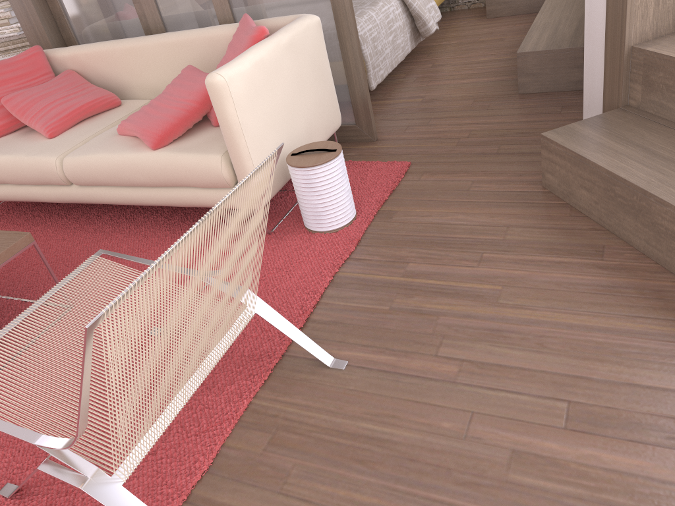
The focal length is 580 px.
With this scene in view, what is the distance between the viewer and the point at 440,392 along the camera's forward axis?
1.66 meters

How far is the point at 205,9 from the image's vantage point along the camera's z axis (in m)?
3.28

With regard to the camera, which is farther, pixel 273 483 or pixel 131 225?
pixel 131 225

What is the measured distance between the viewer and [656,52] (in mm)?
2158

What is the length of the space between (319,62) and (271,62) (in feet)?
1.38

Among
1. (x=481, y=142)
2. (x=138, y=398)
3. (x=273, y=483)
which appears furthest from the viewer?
(x=481, y=142)

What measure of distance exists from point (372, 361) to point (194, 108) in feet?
4.75

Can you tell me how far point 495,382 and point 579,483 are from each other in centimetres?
36

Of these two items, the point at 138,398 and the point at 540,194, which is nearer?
the point at 138,398

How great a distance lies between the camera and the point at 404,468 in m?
1.47

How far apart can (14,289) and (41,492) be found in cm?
132

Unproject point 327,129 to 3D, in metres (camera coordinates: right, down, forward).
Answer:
(-0.05, -0.62, 2.92)

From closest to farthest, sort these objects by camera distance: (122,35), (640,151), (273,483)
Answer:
(273,483)
(640,151)
(122,35)

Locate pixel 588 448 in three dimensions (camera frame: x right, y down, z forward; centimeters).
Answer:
(61, 47, 141)

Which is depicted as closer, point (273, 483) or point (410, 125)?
point (273, 483)

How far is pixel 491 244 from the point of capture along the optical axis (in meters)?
2.20

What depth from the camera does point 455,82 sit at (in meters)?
3.78

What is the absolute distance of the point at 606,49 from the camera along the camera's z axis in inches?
93.2

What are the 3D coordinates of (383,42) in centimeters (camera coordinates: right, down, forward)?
(30, -138, 382)

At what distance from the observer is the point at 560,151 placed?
225cm

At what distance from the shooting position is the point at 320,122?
9.33 ft

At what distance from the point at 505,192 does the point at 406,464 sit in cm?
140

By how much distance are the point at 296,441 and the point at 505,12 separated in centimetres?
437
